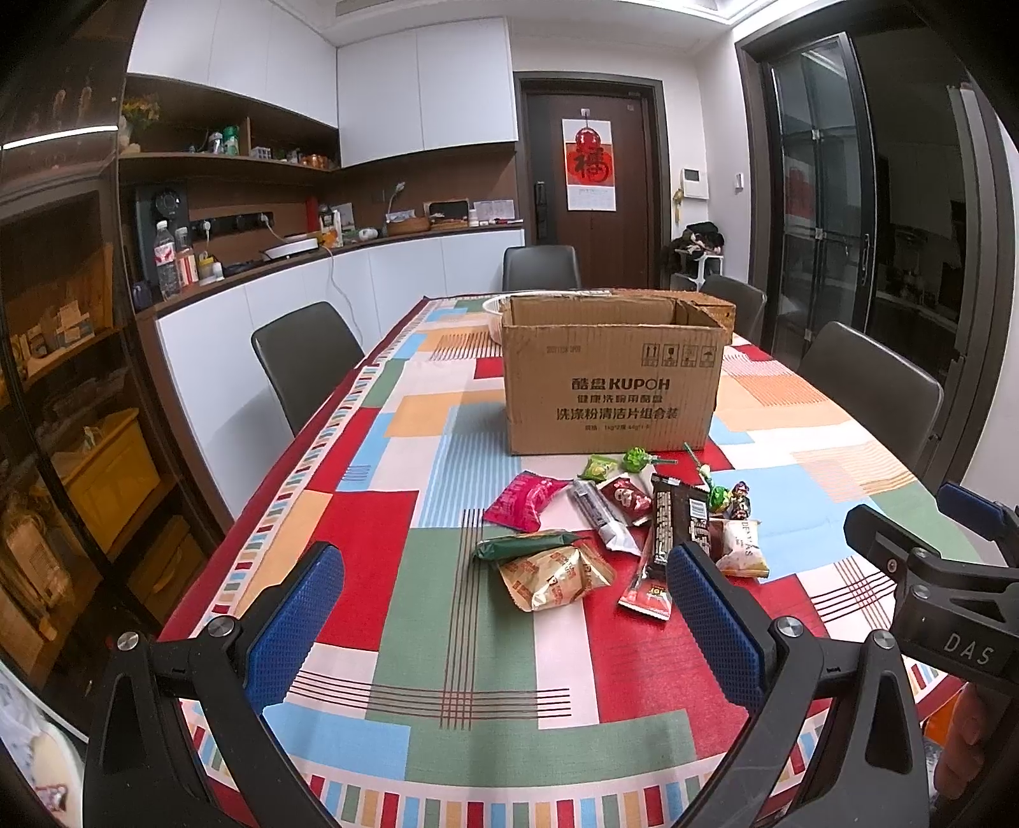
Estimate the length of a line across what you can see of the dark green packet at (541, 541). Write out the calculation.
Physical span ≈ 7.9 cm
Opposite edges: (473, 553), (580, 535)
Apparent span = √((580 - 473)² + (553 - 535)²) = 109 px
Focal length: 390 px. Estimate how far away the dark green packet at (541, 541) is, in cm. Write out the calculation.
Distance = focal length × physical span / apparent span = 390 × 7.9 / 109 = 28.3 cm
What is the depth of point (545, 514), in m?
0.358
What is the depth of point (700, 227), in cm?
201.9
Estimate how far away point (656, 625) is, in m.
0.241
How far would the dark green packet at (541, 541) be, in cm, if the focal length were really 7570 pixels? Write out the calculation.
Distance = focal length × physical span / apparent span = 7570 × 7.9 / 109 = 548.7 cm
